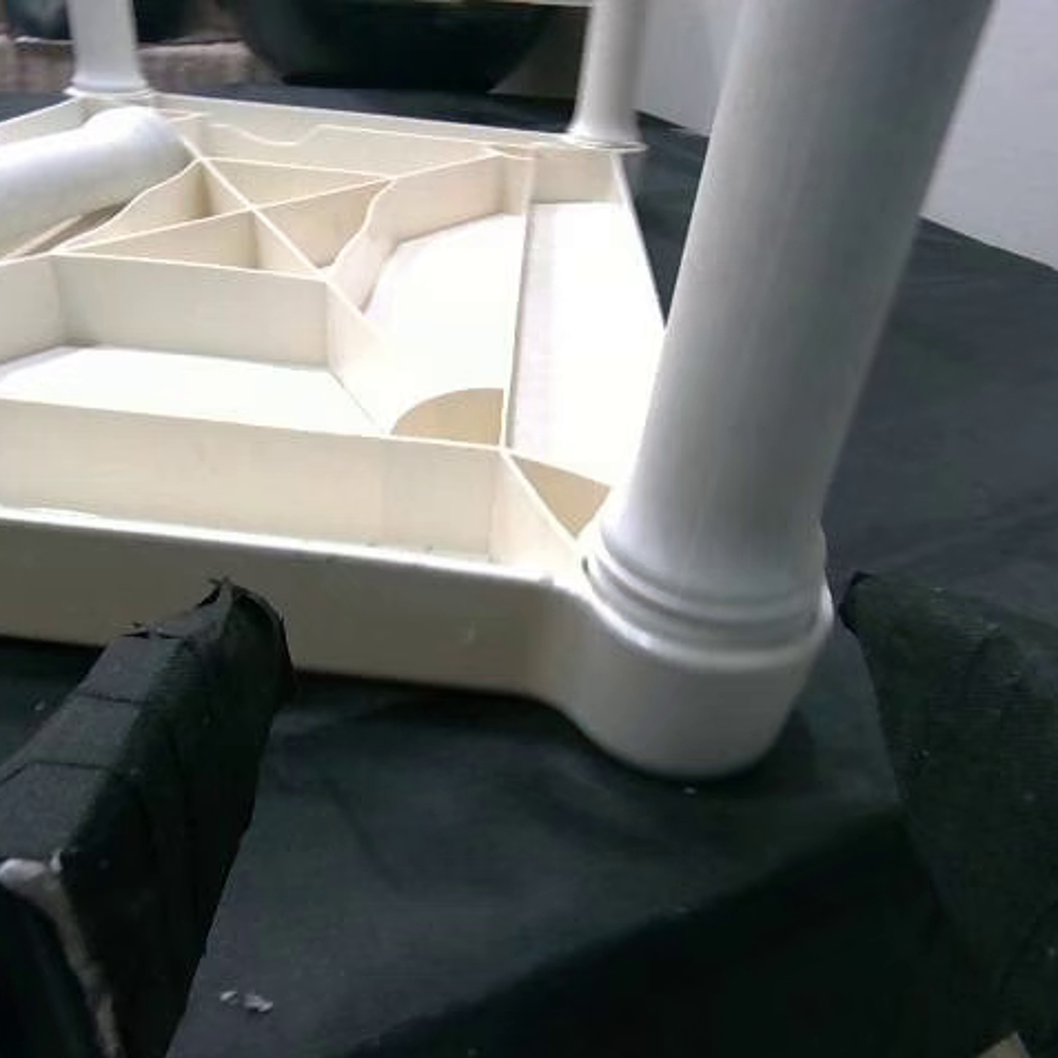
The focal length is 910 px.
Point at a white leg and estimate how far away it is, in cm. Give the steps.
Location: (96, 76)
Opposite edges: (74, 48), (136, 48)
Size in the image = 136 - 74 = 62 px
True size: about 3.6 cm
Depth = focal length * true size / size in the image = 910 * 3.6 / 62 = 52.8 cm
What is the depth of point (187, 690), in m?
0.08
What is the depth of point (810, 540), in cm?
17.0
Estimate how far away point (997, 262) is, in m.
0.56
